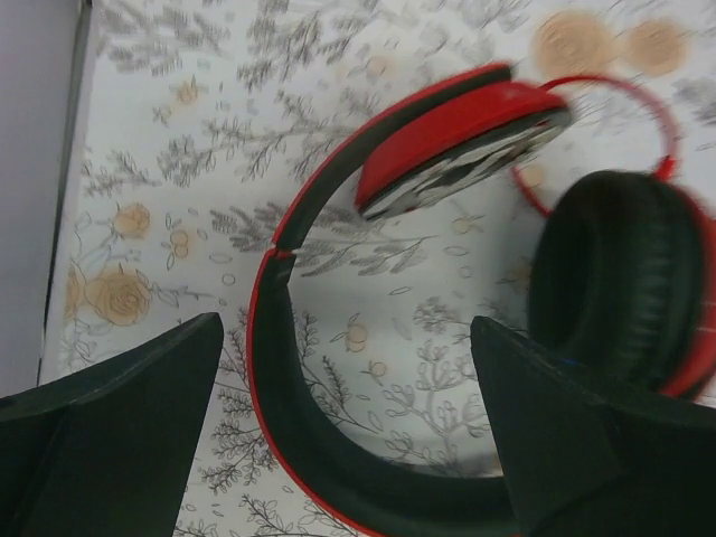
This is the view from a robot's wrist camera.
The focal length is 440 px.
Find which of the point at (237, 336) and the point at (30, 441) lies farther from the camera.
The point at (237, 336)

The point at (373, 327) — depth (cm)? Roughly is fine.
Roughly 22 centimetres

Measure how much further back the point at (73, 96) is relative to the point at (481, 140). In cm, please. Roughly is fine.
Roughly 10 centimetres

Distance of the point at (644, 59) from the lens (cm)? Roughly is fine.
Roughly 21 centimetres

